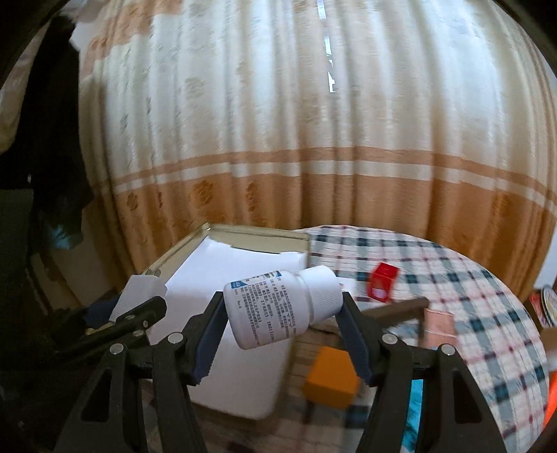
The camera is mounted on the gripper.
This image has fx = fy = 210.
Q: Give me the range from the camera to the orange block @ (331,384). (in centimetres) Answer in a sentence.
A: From the viewpoint of this photo, the orange block @ (331,384) is 13.0 centimetres away.
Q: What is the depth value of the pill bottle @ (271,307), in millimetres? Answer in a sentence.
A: From the lens, the pill bottle @ (271,307) is about 91 millimetres away.
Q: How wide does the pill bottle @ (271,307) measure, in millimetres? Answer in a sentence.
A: For the pill bottle @ (271,307), the width is 33 millimetres.
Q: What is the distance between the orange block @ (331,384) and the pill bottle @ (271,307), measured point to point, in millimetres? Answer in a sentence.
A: The orange block @ (331,384) and the pill bottle @ (271,307) are 97 millimetres apart.
